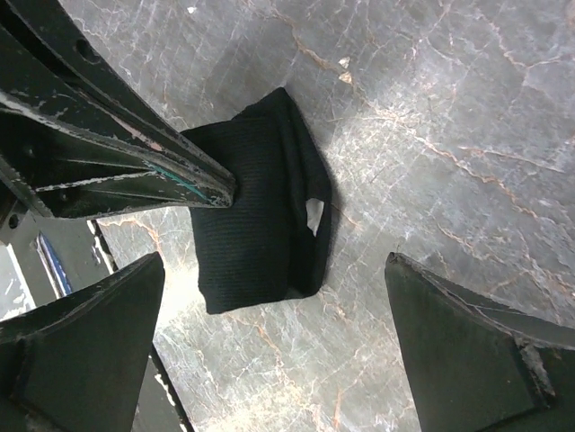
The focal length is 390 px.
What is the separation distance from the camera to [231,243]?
0.18m

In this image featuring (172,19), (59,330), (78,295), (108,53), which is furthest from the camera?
(108,53)

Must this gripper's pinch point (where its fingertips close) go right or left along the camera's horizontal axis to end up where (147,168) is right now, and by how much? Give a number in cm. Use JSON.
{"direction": "left", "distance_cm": 5.2}

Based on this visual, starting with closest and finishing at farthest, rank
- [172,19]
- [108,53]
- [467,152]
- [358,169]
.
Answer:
[467,152], [358,169], [172,19], [108,53]

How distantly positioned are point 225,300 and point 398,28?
5.58 inches

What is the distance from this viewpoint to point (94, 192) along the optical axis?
172mm

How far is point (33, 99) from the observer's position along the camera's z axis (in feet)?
0.39

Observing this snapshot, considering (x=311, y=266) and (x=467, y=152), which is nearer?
(x=467, y=152)

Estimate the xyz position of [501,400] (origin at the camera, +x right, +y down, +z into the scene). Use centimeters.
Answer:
(4.0, 3.5, 7.3)

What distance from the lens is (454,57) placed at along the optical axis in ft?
0.52

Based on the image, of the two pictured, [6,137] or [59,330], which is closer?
[59,330]

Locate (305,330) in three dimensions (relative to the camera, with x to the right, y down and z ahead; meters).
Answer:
(0.010, 0.060, 0.204)

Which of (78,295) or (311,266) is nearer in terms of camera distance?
(78,295)

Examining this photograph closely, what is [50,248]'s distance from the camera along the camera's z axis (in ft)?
1.05

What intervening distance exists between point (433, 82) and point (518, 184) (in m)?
0.05

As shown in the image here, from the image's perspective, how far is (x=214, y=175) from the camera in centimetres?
16.7

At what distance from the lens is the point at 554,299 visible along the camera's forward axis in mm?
147

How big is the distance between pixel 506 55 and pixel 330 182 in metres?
0.09

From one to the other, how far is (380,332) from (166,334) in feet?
0.49

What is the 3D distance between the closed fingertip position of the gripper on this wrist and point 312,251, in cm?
4.4

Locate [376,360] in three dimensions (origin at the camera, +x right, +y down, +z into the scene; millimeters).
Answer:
(42, 69, 185)

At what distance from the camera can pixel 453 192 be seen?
0.532ft

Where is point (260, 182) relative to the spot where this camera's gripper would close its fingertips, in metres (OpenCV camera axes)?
(-0.007, -0.033, 0.027)

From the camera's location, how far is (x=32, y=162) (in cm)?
14.8

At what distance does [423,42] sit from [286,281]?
0.12 meters

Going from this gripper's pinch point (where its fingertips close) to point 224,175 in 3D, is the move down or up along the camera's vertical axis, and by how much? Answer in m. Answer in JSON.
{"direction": "up", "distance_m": 0.035}

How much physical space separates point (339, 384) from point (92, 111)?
0.546ft
